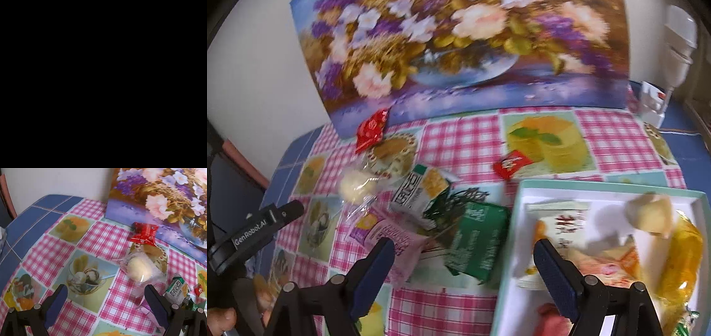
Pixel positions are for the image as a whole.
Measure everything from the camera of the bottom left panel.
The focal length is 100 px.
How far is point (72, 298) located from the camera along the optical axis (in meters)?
0.188

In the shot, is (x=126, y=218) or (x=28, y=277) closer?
(x=28, y=277)

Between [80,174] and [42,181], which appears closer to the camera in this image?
[80,174]

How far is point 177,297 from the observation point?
164 millimetres

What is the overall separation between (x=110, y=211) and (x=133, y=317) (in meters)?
0.304

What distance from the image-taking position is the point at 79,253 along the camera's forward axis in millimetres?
253

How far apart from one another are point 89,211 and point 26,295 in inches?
13.45

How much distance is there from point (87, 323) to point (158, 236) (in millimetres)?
308

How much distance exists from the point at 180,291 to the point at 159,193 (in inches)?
10.14

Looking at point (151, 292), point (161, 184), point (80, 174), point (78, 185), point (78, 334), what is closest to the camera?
point (151, 292)

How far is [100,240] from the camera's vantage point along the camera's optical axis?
279 millimetres

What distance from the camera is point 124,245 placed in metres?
0.273

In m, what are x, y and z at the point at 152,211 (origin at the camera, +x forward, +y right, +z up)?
(0.255, 0.142, 0.121)

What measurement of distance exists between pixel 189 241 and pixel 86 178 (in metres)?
0.475

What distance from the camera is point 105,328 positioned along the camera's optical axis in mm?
156

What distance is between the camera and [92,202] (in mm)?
405

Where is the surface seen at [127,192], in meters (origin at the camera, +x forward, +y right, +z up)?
(0.257, 0.070, 0.175)

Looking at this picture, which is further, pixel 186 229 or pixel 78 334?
pixel 186 229

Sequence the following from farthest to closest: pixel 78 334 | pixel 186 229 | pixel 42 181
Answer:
pixel 42 181 > pixel 186 229 > pixel 78 334

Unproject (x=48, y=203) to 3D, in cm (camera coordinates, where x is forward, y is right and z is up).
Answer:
(41.7, -27.7, 24.5)

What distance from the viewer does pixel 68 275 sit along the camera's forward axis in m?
0.217

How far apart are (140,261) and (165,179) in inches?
9.31

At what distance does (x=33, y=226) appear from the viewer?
0.317 m
